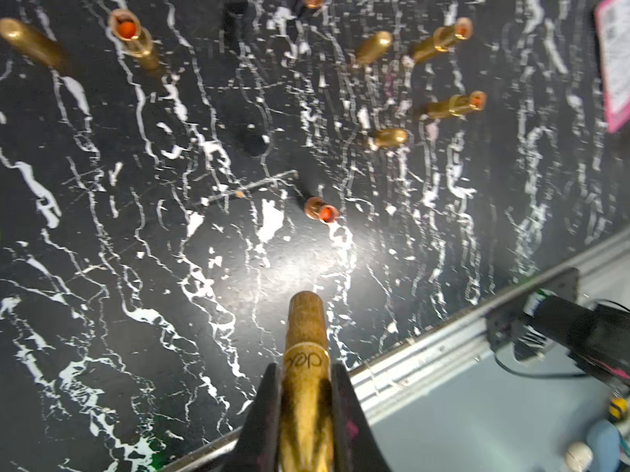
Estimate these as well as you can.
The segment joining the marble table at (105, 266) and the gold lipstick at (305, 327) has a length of two hundred twenty-one millimetres.
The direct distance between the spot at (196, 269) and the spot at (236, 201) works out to seventy-six millimetres.
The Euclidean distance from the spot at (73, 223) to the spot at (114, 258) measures forty-one millimetres.
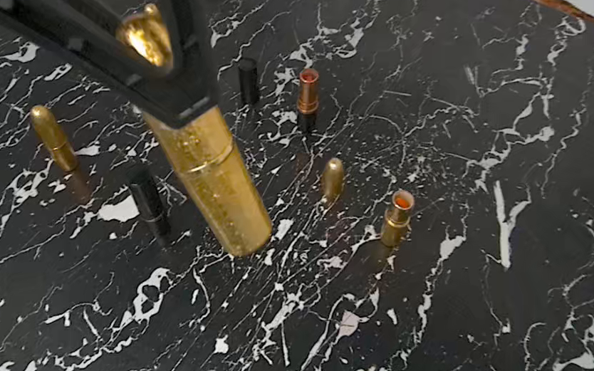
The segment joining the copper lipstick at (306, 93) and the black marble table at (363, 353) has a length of two hundred nine millimetres.
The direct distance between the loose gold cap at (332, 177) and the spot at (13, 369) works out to two hundred eighty-two millimetres.
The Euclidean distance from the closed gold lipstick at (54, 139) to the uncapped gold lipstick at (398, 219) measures two hundred ninety-eight millimetres.
